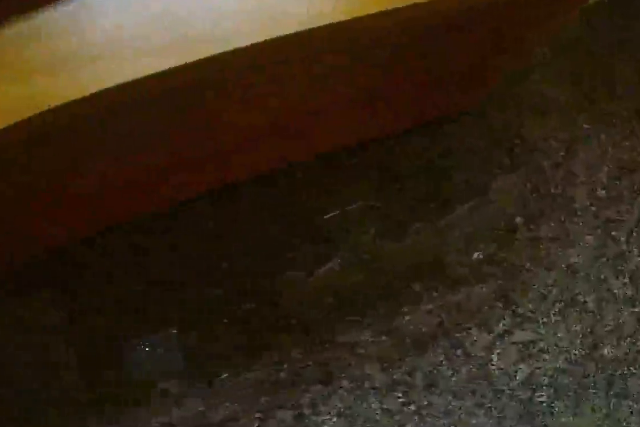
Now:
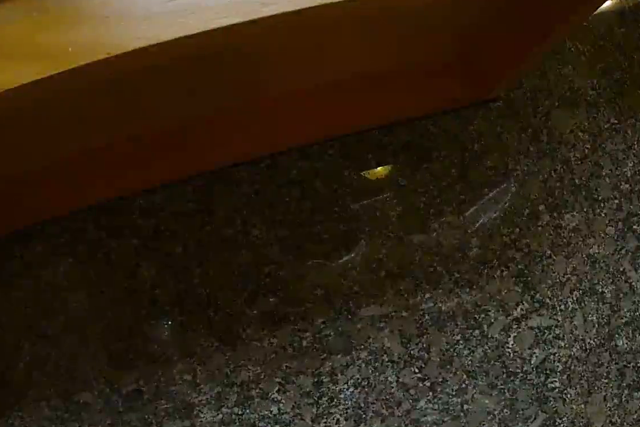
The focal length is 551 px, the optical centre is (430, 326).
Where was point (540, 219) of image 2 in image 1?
[517, 232]
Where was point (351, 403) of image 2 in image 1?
out of view
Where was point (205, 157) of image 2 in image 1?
[166, 192]
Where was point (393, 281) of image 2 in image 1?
[371, 305]
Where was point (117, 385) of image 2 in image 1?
out of view
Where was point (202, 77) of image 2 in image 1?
[154, 118]
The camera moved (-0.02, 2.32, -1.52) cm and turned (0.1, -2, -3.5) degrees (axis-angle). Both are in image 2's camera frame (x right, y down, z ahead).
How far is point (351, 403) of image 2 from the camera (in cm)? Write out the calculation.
Match in image 1: out of view, so can't triangulate
Depth by eye ~ 55.8 cm
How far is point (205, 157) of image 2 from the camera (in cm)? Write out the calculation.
Match in image 1: (166, 192)
Lens distortion: too large to triangulate
Depth by eye ~ 45.8 cm
